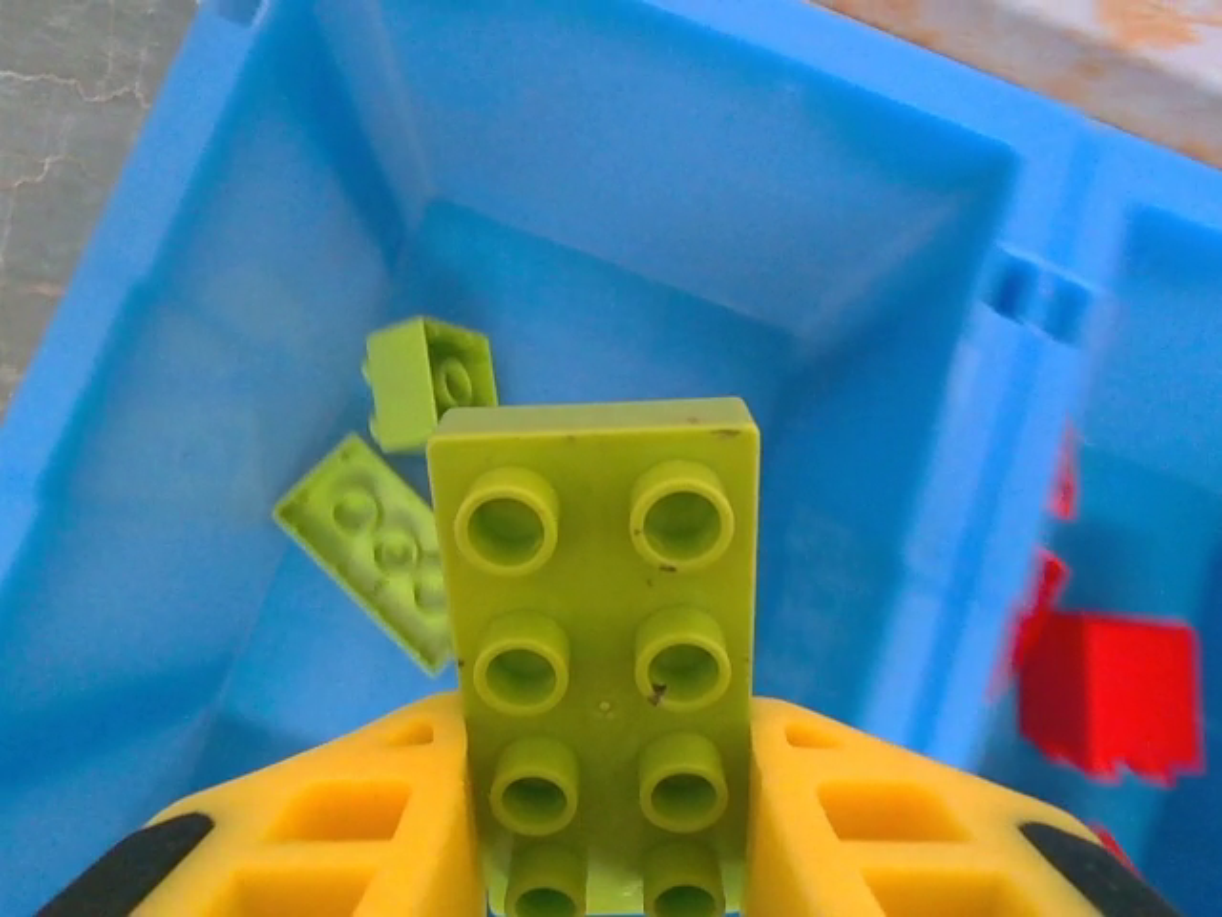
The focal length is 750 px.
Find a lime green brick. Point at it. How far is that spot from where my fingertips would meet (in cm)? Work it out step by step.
Where the fingertips would meet: at (611, 738), depth: about 9.4 cm
Lime green brick: at (596, 524), depth: about 7.2 cm
Ahead = object depth - fingertip depth = 7.2 - 9.4 = -2.2 cm
Right of the fingertips: about -0.2 cm
Down from the fingertips: about -2.9 cm
Straight-line distance = sqrt(ahead^2 + right^2 + down^2) = sqrt((-2.2)^2 + (-0.2)^2 + (-2.9)^2) = 3.6 cm
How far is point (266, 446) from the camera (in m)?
0.186
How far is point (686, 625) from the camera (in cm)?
7.2
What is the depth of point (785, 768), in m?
0.072
